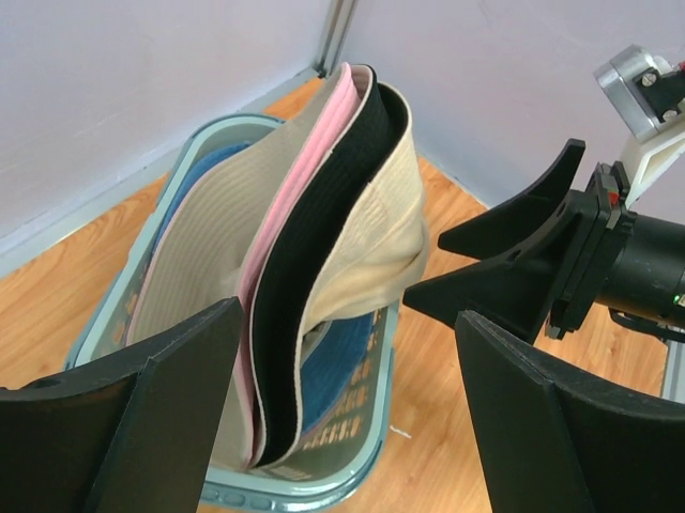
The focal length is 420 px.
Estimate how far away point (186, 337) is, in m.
0.104
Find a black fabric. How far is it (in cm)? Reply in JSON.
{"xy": [310, 232], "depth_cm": 20.0}
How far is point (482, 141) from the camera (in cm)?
65.8
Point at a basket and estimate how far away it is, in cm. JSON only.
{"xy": [329, 465], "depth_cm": 27.7}
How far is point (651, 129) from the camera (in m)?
0.197
